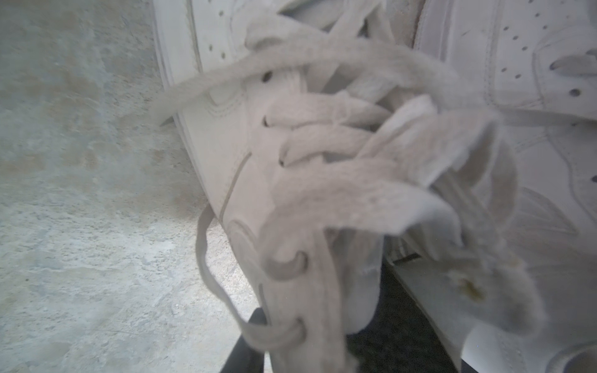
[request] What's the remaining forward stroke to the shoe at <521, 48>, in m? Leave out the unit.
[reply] 0.062
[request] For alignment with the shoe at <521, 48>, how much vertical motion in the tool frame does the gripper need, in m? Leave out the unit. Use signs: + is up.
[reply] 0.102
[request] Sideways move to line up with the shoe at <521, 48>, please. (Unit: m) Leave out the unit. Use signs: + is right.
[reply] 0.115
